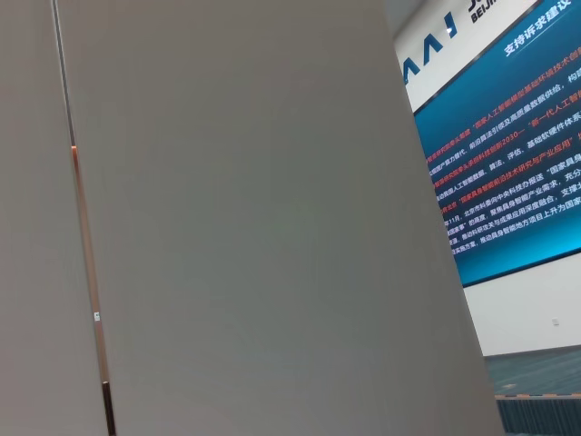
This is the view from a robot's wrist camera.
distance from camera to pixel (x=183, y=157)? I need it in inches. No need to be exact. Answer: 21in.
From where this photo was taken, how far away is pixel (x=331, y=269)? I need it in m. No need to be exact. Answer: 0.58m.
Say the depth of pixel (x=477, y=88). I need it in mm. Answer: 5332mm.
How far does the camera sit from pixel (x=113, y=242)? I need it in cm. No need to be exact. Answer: 49cm.
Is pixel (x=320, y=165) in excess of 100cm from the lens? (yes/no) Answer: No.
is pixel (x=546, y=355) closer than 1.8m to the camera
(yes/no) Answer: No.
